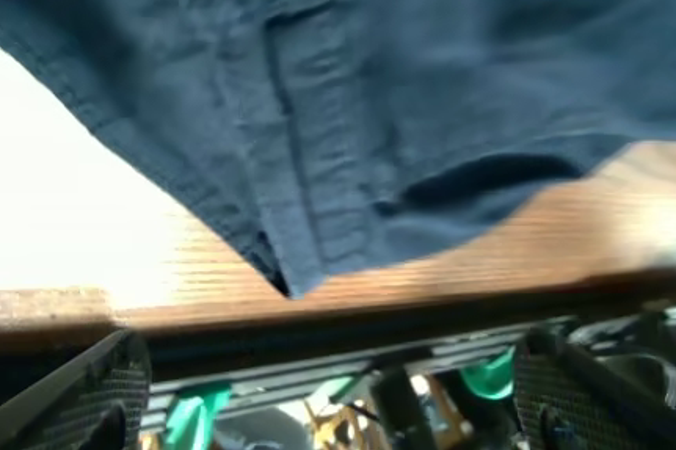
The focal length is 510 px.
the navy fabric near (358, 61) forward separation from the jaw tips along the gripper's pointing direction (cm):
5.2
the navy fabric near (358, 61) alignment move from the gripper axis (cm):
0.7 right; 4.2 up
